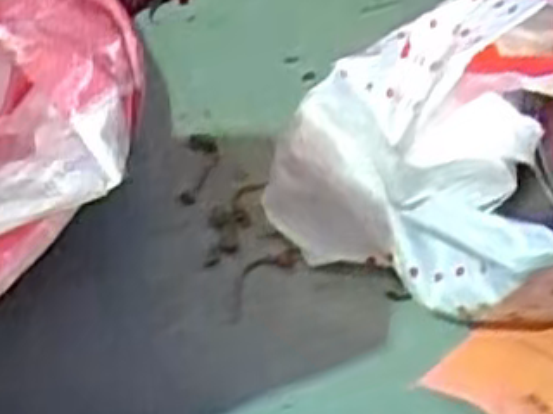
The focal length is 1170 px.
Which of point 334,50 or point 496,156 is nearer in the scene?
point 496,156

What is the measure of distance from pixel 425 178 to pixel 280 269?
0.444ft

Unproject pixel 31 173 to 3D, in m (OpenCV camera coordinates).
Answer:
(-0.104, -0.015, 0.493)

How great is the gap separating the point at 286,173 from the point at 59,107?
0.278m

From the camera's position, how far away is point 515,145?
2.205 ft

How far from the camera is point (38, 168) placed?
49.3 cm

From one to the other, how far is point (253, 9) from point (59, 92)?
517mm

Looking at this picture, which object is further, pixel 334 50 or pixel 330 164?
pixel 334 50

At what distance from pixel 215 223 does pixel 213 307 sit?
0.232 ft

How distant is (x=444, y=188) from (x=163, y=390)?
0.669ft

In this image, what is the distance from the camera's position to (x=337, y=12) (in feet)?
3.294

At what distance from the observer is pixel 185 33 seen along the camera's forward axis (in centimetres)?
97.0

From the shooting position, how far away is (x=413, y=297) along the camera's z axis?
0.738 m

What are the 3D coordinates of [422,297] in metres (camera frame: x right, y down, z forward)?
(0.087, 0.055, 0.730)

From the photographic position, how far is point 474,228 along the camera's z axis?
27.25 inches

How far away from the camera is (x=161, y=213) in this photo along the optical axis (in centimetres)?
78.7

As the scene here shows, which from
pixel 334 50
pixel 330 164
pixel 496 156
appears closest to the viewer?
pixel 496 156

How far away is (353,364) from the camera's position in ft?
2.364

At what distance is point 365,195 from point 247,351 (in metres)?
0.121

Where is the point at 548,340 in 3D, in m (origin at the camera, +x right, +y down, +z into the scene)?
(0.157, 0.079, 0.721)

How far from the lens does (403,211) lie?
70.2cm

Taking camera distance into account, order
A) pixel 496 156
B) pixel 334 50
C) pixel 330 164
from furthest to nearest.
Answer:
pixel 334 50 > pixel 330 164 > pixel 496 156
